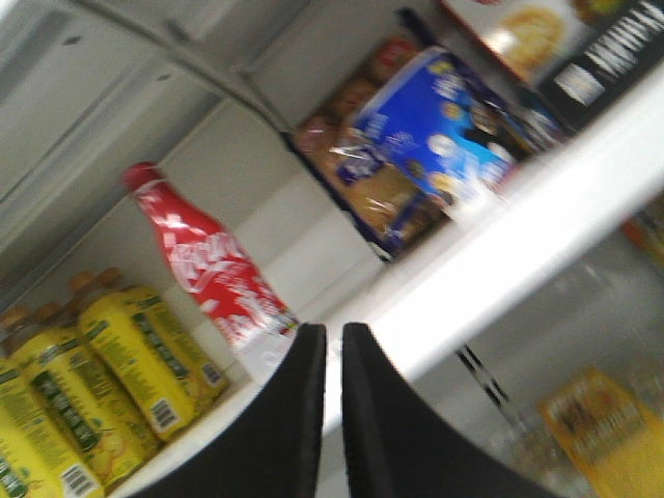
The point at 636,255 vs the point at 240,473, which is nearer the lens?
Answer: point at 240,473
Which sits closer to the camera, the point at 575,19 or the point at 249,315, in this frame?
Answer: point at 249,315
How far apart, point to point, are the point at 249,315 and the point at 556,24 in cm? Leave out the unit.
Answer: 41.5
